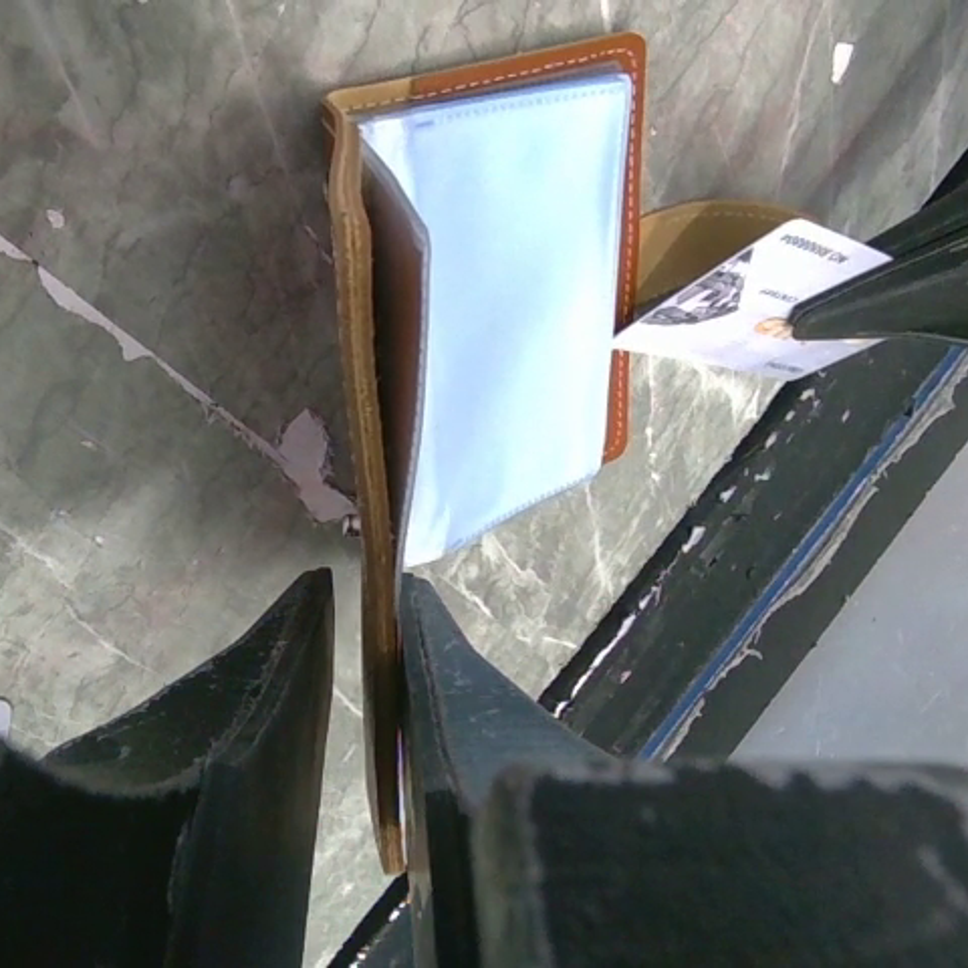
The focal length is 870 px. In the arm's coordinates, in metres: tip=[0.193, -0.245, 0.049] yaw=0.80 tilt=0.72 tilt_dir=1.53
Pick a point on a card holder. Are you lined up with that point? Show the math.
Card holder: at (517, 303)
Spot straight below the gripper: (260, 500)
Gap right in the picture ≈ 0.056 m
Gap up in the picture ≈ 0.037 m
Picture right, in the arm's axes = (cos(yaw), sin(yaw)) = (cos(0.80), sin(0.80)) = (0.697, 0.717)
Picture up, in the arm's axes = (-sin(yaw), cos(yaw)) = (-0.717, 0.697)
Move = gap right × picture right + gap up × picture up = 0.056 × (0.697, 0.717) + 0.037 × (-0.717, 0.697) = (0.013, 0.066) m
Goal = tip + move = (0.193, -0.245) + (0.013, 0.066) = (0.206, -0.179) m
Distance to move = √(0.013² + 0.066²) = 0.067 m
Lined up (within 0.02 m)? 0.067 ≥ 0.02, so no
